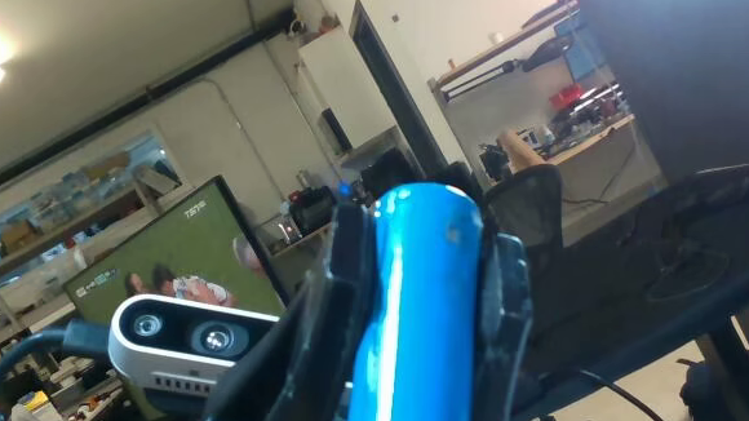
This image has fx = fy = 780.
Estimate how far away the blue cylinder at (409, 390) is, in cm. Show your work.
True size ~ 1.7 cm
Opposite edges: (352, 386), (472, 396)
Size in the image = sqrt((472 - 352)**2 + (396 - 386)**2) = 120 px
Distance = focal length * true size / size in the image = 780 * 1.7 / 120 = 11.1 cm
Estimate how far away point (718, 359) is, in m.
1.507
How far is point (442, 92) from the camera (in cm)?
424.4
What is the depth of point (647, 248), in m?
1.404
